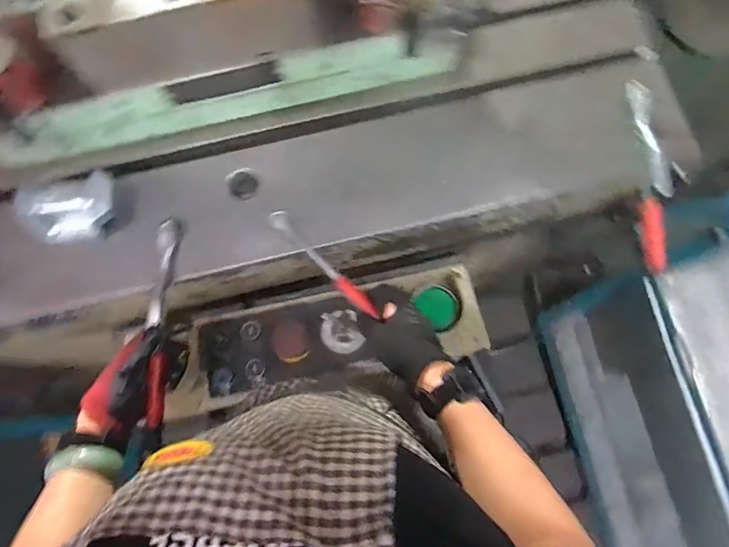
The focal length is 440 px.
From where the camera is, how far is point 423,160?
654mm

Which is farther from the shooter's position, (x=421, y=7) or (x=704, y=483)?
(x=704, y=483)

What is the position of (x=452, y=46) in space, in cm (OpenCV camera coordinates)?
(11.9, -30.8, 59.1)

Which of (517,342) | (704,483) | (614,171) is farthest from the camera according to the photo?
(517,342)

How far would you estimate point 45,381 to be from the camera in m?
1.002

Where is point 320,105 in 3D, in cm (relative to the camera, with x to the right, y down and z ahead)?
(-6.2, -23.9, 62.0)

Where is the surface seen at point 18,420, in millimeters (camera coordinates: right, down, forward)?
(-767, 325, 968)

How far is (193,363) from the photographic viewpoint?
64.8 centimetres

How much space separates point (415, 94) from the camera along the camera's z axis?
0.637m

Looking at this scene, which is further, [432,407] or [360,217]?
[360,217]

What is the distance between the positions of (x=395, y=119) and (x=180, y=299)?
0.407 m

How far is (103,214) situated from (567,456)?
1363mm

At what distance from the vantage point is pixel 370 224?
0.654 meters

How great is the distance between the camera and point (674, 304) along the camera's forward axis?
2.816ft

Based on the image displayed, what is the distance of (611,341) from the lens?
1366 mm

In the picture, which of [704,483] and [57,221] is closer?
[57,221]

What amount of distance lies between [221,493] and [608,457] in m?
1.346

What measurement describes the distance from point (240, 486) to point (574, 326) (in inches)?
50.58

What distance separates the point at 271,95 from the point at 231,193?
0.143 m

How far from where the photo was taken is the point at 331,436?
0.296 meters

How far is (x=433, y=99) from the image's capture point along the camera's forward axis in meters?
0.640

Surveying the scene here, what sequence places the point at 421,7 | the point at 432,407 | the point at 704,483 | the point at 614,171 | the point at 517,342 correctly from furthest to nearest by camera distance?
the point at 517,342
the point at 704,483
the point at 614,171
the point at 421,7
the point at 432,407

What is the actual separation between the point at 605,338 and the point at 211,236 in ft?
4.182
